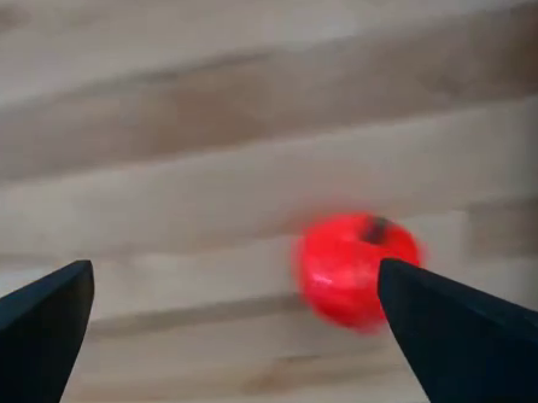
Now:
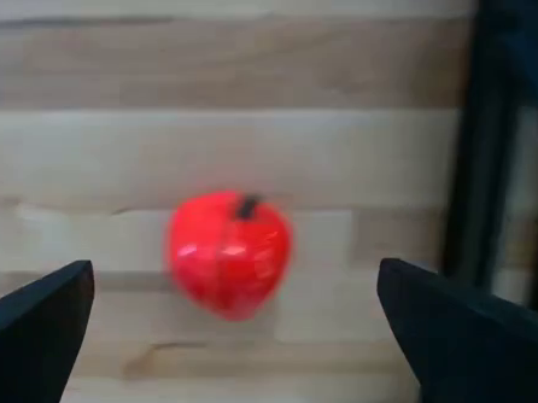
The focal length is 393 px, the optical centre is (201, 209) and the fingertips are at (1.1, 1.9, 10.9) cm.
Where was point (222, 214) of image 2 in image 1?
[350, 240]
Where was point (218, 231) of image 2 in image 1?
[347, 256]
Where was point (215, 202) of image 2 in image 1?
[340, 229]
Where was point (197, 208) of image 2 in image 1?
[321, 236]
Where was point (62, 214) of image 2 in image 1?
[178, 255]
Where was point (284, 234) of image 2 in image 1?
[414, 250]
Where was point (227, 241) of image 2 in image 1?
[355, 265]
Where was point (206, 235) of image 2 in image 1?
[334, 261]
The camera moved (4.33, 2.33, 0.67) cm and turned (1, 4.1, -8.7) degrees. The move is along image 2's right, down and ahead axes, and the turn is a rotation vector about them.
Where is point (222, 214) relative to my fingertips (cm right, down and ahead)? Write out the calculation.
Match in image 1: (350, 240)
Lens distortion: small
With the camera's turn undone = (350, 240) rotated by (-1, -4.1, 8.7) degrees = (312, 266)
Parallax in x = 312 - 222 = 90 px
Pixels from centre = 312 - 201 = 111 px
Depth = (focal length * move right - pixels from centre * move ahead) / parallax = (393 * 4.33 - 111 * 0.67) / 90 = (1701.69 - 74.37) / 90 = 1627.32 / 90 = 18.1 cm
Right of the camera = (x - centre x) * depth / focal length = (222 - 201) * 18.1 / 393 = 1.0 cm
Down from the camera = (y - centre y) * depth / focal length = (214 - 209) * 18.1 / 393 = 0.2 cm
Offset = (right, down, depth) - fingertips = (1.0, 0.2, 18.1) - (1.1, 1.9, 10.9) = (-0.1, -1.7, 7.2) cm
If I closed now, would that point be between the fingertips? no
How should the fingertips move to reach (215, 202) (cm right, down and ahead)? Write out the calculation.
Match in image 1: (340, 229)
Lens distortion: small
With the camera's turn undone = (340, 229) rotated by (-1, -4.1, 8.7) degrees = (304, 254)
Parallax in x = 304 - 215 = 89 px
Pixels from centre = 304 - 201 = 103 px
Depth = (focal length * move right - pixels from centre * move ahead) / parallax = (393 * 4.33 - 103 * 0.67) / 89 = (1701.69 - 69.01) / 89 = 1632.68 / 89 = 18.3 cm
Right of the camera = (x - centre x) * depth / focal length = (215 - 201) * 18.3 / 393 = 0.7 cm
Down from the camera = (y - centre y) * depth / focal length = (202 - 209) * 18.3 / 393 = -0.3 cm
Offset = (right, down, depth) - fingertips = (0.7, -0.3, 18.3) - (1.1, 1.9, 10.9) = (-0.4, -2.2, 7.4) cm
If I closed now, would that point be between the fingertips? no
